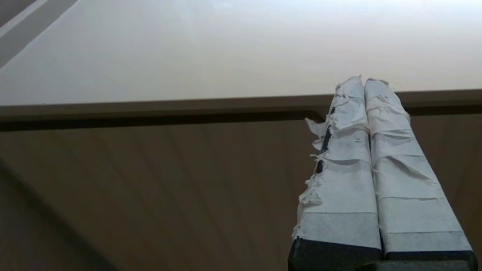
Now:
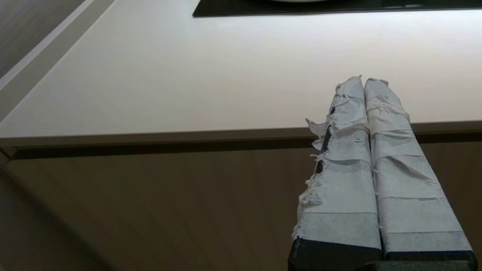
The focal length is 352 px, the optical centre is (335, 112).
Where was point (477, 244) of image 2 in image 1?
out of view
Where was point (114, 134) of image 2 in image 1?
[97, 104]
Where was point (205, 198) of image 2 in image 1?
[197, 177]
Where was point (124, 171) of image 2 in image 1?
[109, 146]
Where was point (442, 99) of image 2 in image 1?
[450, 68]
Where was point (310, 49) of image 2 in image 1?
[309, 21]
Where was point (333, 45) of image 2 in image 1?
[333, 17]
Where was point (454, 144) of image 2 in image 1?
[462, 117]
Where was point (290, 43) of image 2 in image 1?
[288, 15]
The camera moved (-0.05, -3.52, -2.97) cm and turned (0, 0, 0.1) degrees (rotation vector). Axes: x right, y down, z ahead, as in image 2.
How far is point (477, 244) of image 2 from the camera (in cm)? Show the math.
In image 1: out of view, so can't triangulate
Depth by eye: about 62.9 cm
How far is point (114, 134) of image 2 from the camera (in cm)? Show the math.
In image 1: (97, 104)
Lens distortion: small
With the camera's turn undone = (97, 104) rotated by (0, 0, -0.1) degrees = (97, 104)
Shift in y = 104 - 134 = -30 px
Pixels from centre = 104 - 112 = -8 px
Depth = (focal length * move down - pixels from centre * move ahead) / shift = (352 * (-3.52) - (-8) * (-2.97)) / (-30) = (-1239.04 - 23.76) / (-30) = -1262.8 / (-30) = 42.1 cm
